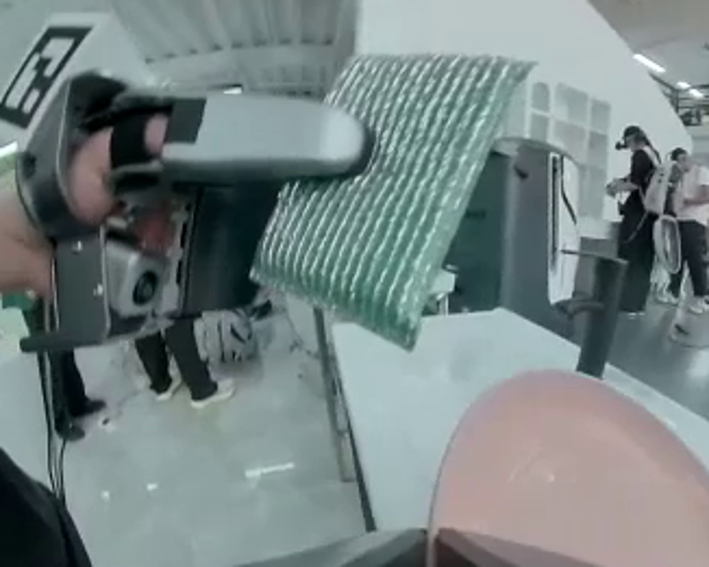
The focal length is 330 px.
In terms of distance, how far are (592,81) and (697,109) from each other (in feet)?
12.157

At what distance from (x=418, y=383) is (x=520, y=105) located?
8.693 feet

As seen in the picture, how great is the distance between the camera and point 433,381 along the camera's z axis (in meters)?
0.432

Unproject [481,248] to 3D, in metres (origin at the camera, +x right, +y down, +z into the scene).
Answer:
(0.556, -0.172, 1.411)

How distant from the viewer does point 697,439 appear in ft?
0.680

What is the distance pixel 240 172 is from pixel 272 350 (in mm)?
2568

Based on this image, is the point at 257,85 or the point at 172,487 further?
the point at 257,85

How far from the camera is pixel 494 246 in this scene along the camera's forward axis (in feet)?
4.451

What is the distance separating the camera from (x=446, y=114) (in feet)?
0.413

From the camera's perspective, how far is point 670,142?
8.317 feet

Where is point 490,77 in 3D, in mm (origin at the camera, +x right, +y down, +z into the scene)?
(49, -85, 119)

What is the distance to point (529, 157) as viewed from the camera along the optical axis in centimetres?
128.3

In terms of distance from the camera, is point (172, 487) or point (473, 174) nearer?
point (473, 174)

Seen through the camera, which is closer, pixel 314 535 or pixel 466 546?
pixel 466 546

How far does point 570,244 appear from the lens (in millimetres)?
1434

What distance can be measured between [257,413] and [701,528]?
190.0 cm

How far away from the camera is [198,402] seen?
74.42 inches

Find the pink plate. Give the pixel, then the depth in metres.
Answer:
(605, 485), 0.108 metres
